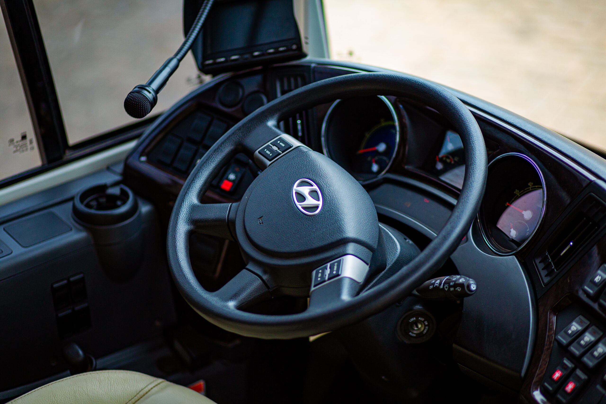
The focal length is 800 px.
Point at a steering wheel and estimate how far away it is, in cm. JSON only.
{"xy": [310, 219], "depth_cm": 96.5}
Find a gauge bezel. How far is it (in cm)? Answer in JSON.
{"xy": [540, 218], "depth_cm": 101.2}
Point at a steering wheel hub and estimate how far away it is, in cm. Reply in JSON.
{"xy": [298, 224], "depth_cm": 96.5}
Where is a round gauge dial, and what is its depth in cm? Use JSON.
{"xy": [511, 203], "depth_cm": 107.7}
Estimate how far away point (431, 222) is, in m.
1.122
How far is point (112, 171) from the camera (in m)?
1.481
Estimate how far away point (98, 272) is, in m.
1.334
